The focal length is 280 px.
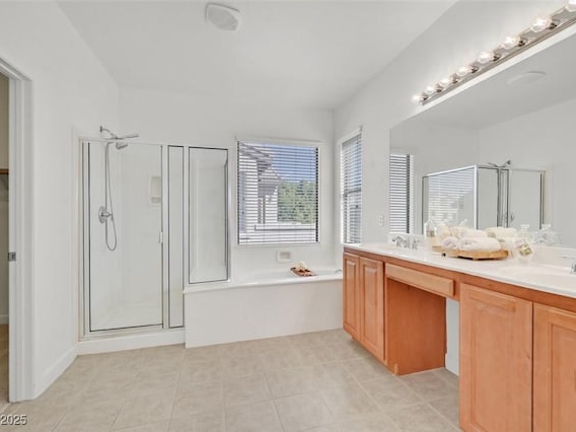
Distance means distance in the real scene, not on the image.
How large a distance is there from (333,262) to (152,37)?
326 cm

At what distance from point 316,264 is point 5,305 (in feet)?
11.5

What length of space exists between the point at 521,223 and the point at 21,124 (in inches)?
122

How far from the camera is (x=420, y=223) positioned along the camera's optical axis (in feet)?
7.79

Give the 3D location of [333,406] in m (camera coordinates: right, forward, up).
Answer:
(0.28, 1.70, -1.16)

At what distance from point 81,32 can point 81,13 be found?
10.9 inches

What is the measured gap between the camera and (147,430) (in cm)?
153

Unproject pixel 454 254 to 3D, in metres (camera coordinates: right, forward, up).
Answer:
(1.06, 1.75, -0.24)

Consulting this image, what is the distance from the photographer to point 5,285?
9.81 feet

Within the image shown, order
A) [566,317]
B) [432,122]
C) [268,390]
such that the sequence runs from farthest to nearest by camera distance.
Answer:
[432,122]
[268,390]
[566,317]

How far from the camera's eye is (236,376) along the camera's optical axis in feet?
6.73

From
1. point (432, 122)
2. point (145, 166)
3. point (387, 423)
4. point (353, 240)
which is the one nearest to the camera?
point (387, 423)

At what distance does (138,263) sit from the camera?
298 centimetres

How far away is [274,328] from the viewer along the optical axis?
2.75m

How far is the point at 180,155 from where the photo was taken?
2.93 meters

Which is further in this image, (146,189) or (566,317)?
(146,189)

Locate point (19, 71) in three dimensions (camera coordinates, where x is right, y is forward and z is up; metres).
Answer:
(-1.62, 1.73, 0.88)

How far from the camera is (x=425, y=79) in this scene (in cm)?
227

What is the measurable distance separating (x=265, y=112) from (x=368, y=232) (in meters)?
2.11

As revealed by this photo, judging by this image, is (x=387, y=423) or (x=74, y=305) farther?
(x=74, y=305)

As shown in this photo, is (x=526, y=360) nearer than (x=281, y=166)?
Yes

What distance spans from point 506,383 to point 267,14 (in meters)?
2.62

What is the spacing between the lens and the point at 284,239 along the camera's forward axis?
386cm
